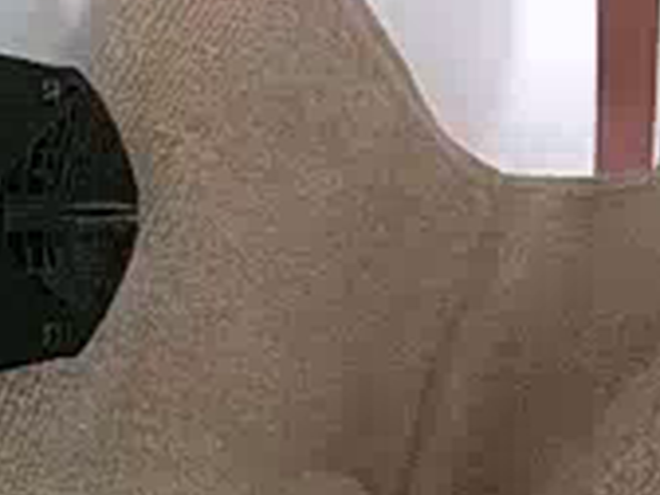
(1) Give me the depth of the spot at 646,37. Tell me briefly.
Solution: About 293cm from the camera.
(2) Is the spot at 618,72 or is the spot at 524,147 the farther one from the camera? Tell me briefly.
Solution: It's the spot at 618,72.
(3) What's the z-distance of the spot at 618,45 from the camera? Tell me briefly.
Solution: The depth is 277cm.
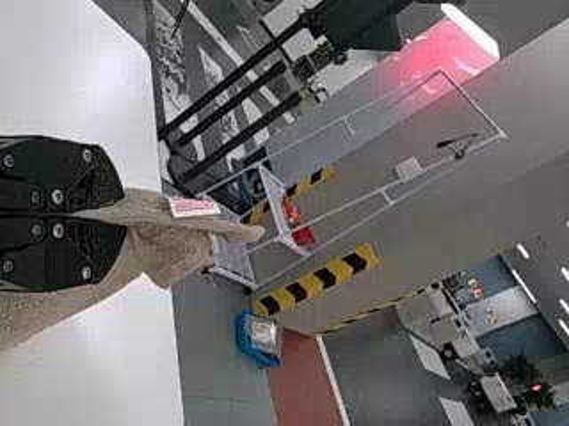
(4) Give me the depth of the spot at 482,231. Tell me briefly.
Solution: About 218cm from the camera.
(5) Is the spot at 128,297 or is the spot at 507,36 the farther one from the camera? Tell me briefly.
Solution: It's the spot at 507,36.
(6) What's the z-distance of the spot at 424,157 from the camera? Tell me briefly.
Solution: The depth is 216cm.
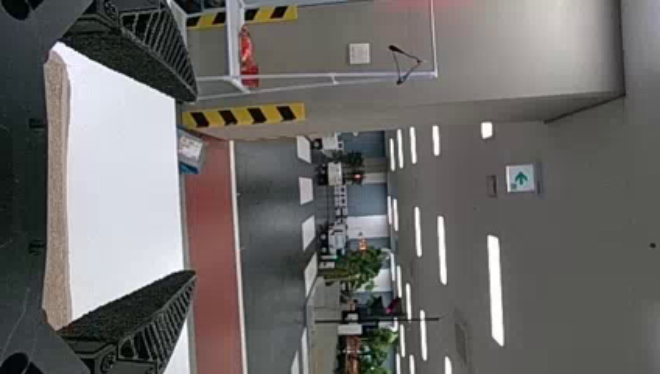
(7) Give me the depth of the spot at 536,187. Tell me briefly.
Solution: About 290cm from the camera.
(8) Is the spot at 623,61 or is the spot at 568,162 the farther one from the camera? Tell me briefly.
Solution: It's the spot at 568,162.
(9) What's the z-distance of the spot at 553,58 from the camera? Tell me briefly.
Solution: The depth is 198cm.
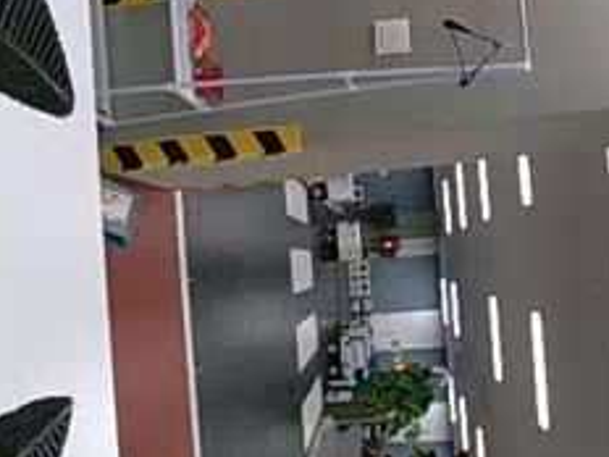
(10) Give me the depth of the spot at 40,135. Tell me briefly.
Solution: About 45cm from the camera.
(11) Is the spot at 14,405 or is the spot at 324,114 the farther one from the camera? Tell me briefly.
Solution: It's the spot at 324,114.
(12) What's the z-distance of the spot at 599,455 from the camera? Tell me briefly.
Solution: The depth is 459cm.
